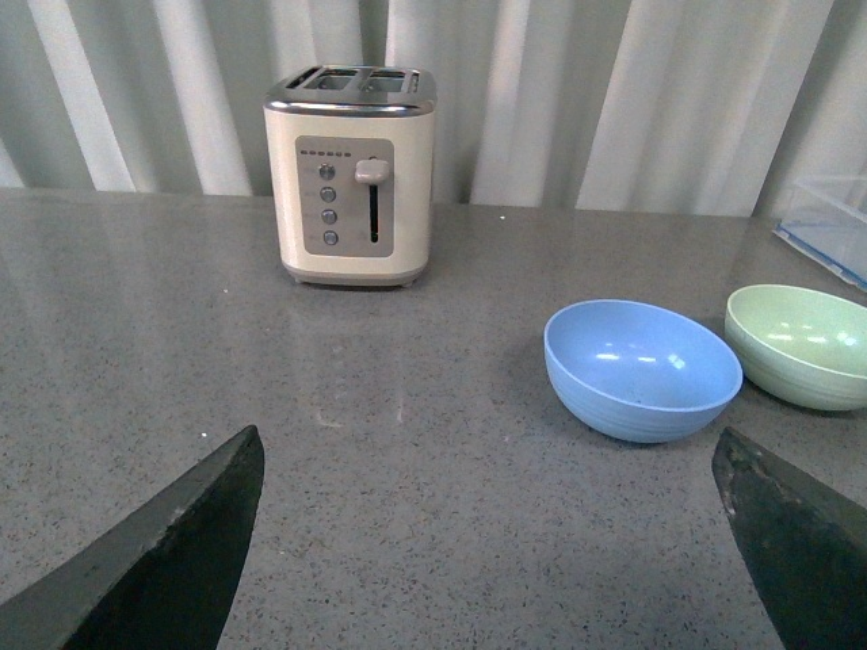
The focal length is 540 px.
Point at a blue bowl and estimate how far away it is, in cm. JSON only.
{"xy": [645, 375], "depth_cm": 42.2}
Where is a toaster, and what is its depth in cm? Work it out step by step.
Position in the image: (350, 127)
Opposite edges: (273, 172), (431, 178)
Size in pixels = sqrt((431 - 273)^2 + (178 - 172)^2) = 158 px
True size: about 14.1 cm
Depth = focal length * true size / size in pixels = 540 * 14.1 / 158 = 48.2 cm
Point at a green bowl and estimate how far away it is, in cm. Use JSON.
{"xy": [799, 339], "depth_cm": 46.3}
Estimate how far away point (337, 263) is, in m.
0.513
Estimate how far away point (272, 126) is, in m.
0.458
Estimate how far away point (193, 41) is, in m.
0.657
